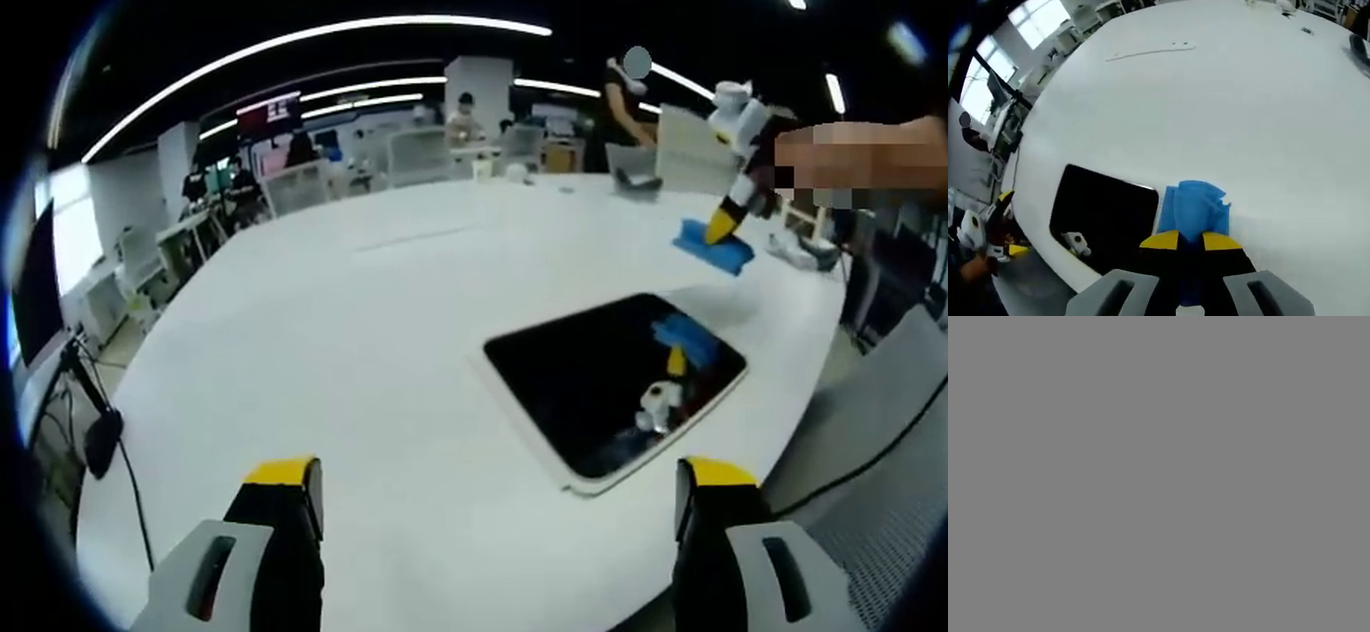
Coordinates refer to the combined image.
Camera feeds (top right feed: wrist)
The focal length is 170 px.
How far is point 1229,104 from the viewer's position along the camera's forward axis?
23.8 centimetres

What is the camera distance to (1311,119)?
0.17m

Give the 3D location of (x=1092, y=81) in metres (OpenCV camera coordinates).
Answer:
(-0.207, -0.224, 0.426)

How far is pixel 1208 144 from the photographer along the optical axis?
0.23 metres

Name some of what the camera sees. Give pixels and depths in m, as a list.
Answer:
- blue cloth [1194,206]: 0.106 m

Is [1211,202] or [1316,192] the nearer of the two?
[1211,202]

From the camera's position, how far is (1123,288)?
0.171ft

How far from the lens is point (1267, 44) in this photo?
27.0 centimetres

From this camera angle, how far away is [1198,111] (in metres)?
0.25

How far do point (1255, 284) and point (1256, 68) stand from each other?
1.128ft

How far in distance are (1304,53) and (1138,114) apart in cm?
44.0

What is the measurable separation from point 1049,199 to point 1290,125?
48.8cm

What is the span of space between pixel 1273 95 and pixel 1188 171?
0.645 ft

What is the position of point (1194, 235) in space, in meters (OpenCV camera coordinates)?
(0.022, 0.052, 0.098)

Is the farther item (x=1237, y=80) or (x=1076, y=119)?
(x=1076, y=119)

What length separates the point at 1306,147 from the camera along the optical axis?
0.17 metres

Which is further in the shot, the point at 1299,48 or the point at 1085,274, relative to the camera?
the point at 1299,48

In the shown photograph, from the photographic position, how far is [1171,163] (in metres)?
0.23
